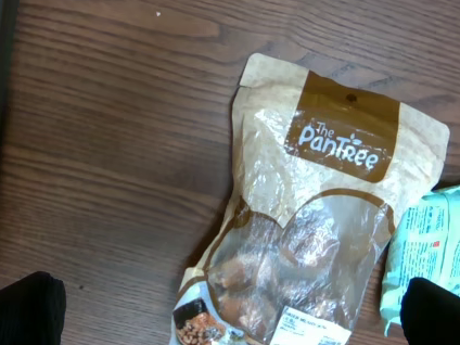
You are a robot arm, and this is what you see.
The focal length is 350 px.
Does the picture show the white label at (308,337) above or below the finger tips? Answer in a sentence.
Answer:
In the picture, the white label at (308,337) is below the finger tips.
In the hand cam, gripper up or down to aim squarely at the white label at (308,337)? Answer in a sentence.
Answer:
To point straight at the white label at (308,337), the robot's hand shifts in its camera picture down.
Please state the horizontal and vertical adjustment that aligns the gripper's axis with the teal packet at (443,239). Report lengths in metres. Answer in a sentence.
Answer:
The in-plane displacement from the gripper axis to the teal packet at (443,239) amounts to 0.156m right and 0.085m down.
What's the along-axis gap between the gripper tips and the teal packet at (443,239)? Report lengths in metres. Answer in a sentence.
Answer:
Along the gripper's pointing direction, the teal packet at (443,239) lies ahead of the fingertips by 0.135m.
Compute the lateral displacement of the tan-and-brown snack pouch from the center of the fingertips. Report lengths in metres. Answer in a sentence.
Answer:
The TCP must translate sideways to align with the tan-and-brown snack pouch, by 0.074m right.
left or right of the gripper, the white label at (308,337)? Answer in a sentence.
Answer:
With the gripper as reference, the white label at (308,337) sits to the right.
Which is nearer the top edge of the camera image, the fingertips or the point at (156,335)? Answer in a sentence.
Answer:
The fingertips are closer to the top edge than the point at (156,335).
